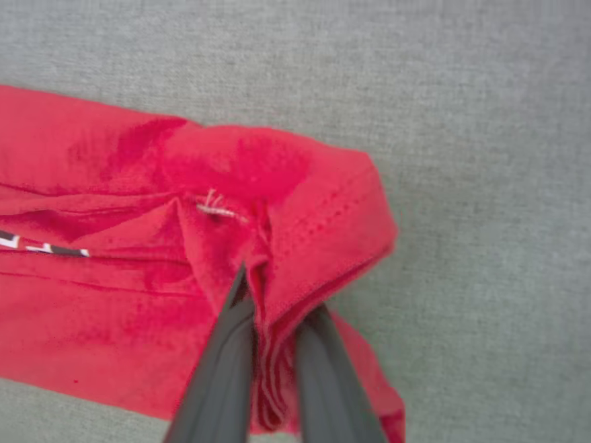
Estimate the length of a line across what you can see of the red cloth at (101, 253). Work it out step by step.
True span ≈ 13.9 cm
Opposite edges: (79, 397), (125, 109)
Apparent span = sqrt((125 - 79)^2 + (397 - 109)^2) = 292 px
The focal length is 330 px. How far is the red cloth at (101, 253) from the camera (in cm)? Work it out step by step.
Depth = focal length * true span / apparent span = 330 * 13.9 / 292 = 15.7 cm
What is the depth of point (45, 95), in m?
0.151
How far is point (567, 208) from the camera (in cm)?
12.1
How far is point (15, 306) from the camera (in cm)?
15.6
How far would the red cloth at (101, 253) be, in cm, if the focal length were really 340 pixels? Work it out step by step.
Depth = focal length * true span / apparent span = 340 * 13.9 / 292 = 16.2 cm
